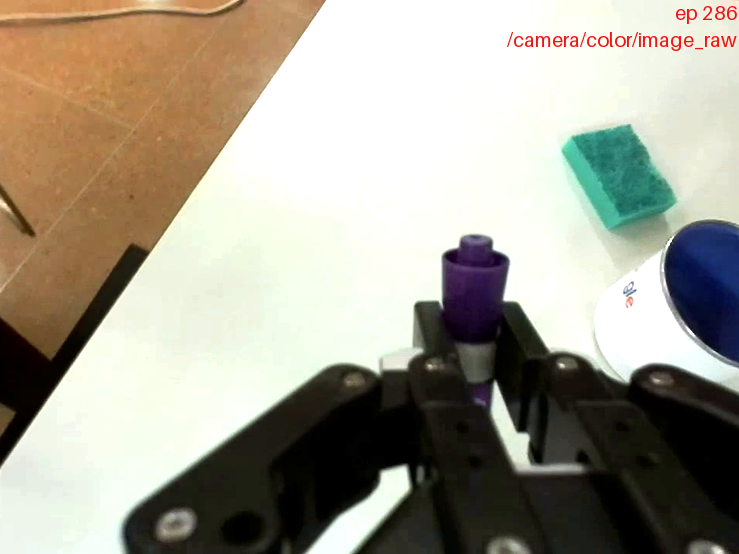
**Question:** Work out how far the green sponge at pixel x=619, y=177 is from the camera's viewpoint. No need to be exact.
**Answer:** 474 millimeters.

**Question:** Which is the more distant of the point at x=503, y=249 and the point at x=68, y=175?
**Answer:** The point at x=68, y=175.

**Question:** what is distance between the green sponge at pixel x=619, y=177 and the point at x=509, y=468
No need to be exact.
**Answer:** 443 millimeters.

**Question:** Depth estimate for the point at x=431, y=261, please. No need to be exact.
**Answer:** 424 millimeters.

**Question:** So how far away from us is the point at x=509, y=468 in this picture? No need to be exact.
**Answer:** 88 millimeters.

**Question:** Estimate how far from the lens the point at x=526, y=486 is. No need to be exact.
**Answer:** 90 millimeters.

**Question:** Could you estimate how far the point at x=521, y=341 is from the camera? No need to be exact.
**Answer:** 141 millimeters.

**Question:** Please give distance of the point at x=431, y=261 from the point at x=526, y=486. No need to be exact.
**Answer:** 337 millimeters.

